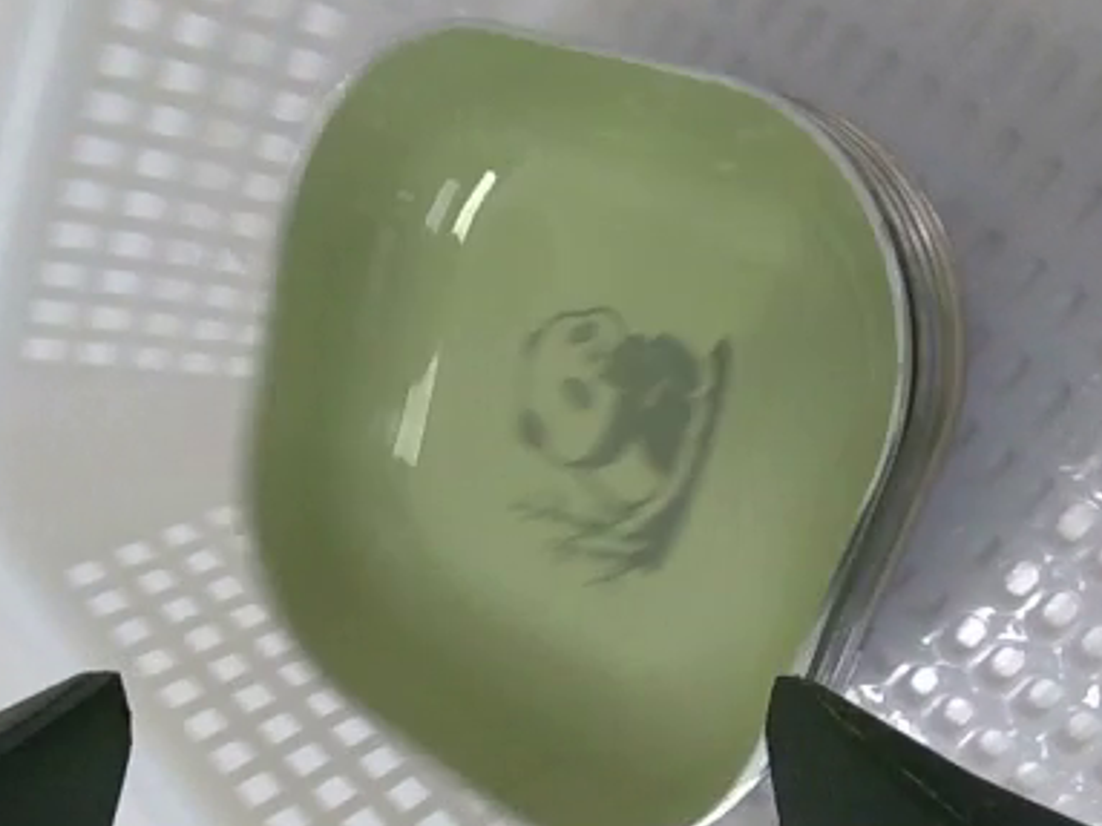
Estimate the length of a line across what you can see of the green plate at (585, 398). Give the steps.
Real size: about 14.3 cm
Edges: (486, 796), (653, 66)
Apparent size = sqrt((653 - 486)^2 + (796 - 66)^2) = 749 px
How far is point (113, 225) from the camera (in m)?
0.26
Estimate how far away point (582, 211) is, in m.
0.24
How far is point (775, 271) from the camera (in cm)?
22.2
